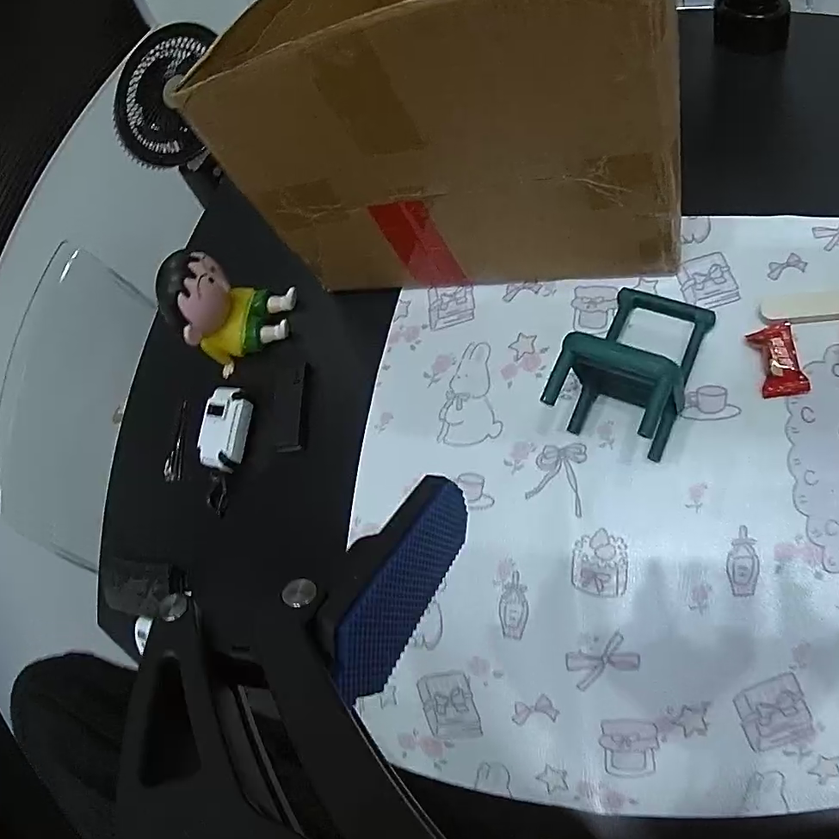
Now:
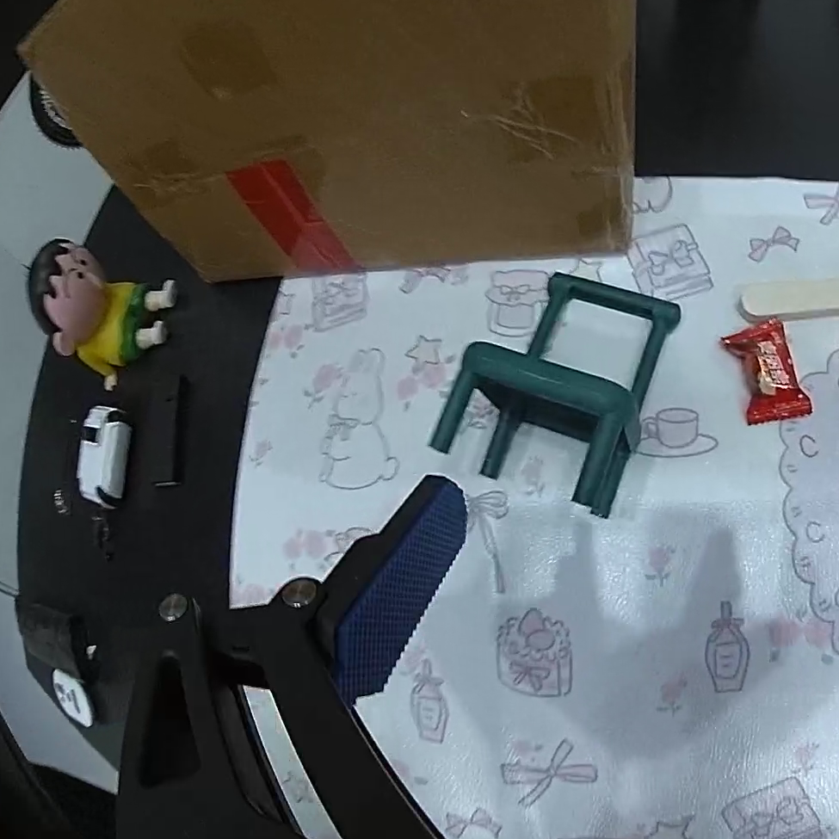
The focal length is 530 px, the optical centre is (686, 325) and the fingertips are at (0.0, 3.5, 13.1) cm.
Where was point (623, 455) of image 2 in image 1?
[672, 415]
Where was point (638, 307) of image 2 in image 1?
[684, 313]
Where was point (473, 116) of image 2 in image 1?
[566, 178]
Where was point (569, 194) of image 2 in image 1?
[633, 230]
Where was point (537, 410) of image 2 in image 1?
[609, 385]
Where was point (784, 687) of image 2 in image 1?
[785, 595]
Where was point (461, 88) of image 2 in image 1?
[557, 159]
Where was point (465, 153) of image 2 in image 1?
[559, 203]
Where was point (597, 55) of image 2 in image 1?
[654, 141]
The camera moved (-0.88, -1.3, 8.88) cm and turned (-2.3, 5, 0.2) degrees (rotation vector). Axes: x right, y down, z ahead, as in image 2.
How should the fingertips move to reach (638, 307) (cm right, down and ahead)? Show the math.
In image 1: (684, 313)
Lens distortion: too large to triangulate
Estimated depth ≈ 23.7 cm
Right of the camera = (x − centre x) × depth ÷ focal length = (638 − 686) × 23.7 ÷ 530 = -2.1 cm
Down from the camera = (y − centre y) × depth ÷ focal length = (307 − 325) × 23.7 ÷ 530 = -0.8 cm
From the fingertips = (right, down, depth) − fingertips = (-2.1, -0.8, 23.7) − (0.0, 3.5, 13.1) = (-2.1, -4.3, 10.6) cm
Is that point where the fingertips would close? no
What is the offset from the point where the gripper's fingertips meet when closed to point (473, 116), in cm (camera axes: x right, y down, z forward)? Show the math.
In image 1: (566, 178)
Lens distortion: too large to triangulate
Estimated depth ≈ 16.1 cm
Right of the camera ≈ -7.3 cm
Down from the camera ≈ -7.2 cm
From the fingertips = (right, down, depth) − fingertips = (-7.3, -7.2, 16.1) − (0.0, 3.5, 13.1) = (-7.3, -10.7, 3.0) cm
Is that point where the fingertips would close? no
